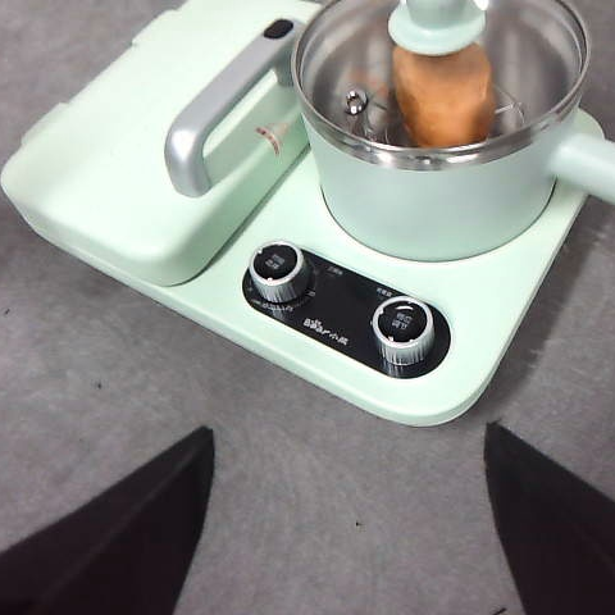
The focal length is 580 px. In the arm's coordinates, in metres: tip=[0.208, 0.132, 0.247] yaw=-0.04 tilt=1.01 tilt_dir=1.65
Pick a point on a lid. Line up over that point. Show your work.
Lid: at (533, 39)
Where the gripper would land: (422, 612)
Offset right in the image ≈ 0.091 m
Offset up in the image ≈ 0.269 m
Image right, in the arm's axes = (cos(yaw), sin(yaw)) = (cos(-0.04), sin(-0.04)) = (0.999, -0.040)
Image up, in the arm's axes = (-sin(yaw), cos(yaw)) = (0.040, 0.999)
Move = offset right × image right + offset up × image up = 0.091 × (0.999, -0.040) + 0.269 × (0.040, 0.999) = (0.102, 0.265) m
New position = tip + move = (0.208, 0.132) + (0.102, 0.265) = (0.310, 0.397) m
Distance to move = √(0.102² + 0.265²) = 0.284 m
Lined up already (within 0.02 m)? 0.284 ≥ 0.02, so no
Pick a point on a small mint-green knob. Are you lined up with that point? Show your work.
Small mint-green knob: at (426, 26)
Where the gripper would land: (422, 612)
Offset right in the image ≈ 0.030 m
Offset up in the image ≈ 0.233 m
Image right, in the arm's axes = (cos(yaw), sin(yaw)) = (cos(-0.04), sin(-0.04)) = (0.999, -0.040)
Image up, in the arm's axes = (-sin(yaw), cos(yaw)) = (0.040, 0.999)
Move = offset right × image right + offset up × image up = 0.030 × (0.999, -0.040) + 0.233 × (0.040, 0.999) = (0.039, 0.232) m
New position = tip + move = (0.208, 0.132) + (0.039, 0.232) = (0.247, 0.364) m
Distance to move = √(0.039² + 0.232²) = 0.235 m
Lined up (within 0.02 m)? 0.235 ≥ 0.02, so no
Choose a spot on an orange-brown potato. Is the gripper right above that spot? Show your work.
Orange-brown potato: at (445, 95)
Where the gripper would land: (422, 612)
Offset right in the image ≈ 0.038 m
Offset up in the image ≈ 0.225 m
Image right, in the arm's axes = (cos(yaw), sin(yaw)) = (cos(-0.04), sin(-0.04)) = (0.999, -0.040)
Image up, in the arm's axes = (-sin(yaw), cos(yaw)) = (0.040, 0.999)
Move = offset right × image right + offset up × image up = 0.038 × (0.999, -0.040) + 0.225 × (0.040, 0.999) = (0.047, 0.223) m
New position = tip + move = (0.208, 0.132) + (0.047, 0.223) = (0.255, 0.355) m
Distance to move = √(0.047² + 0.223²) = 0.228 m
Lined up (within 0.02 m)? 0.228 ≥ 0.02, so no
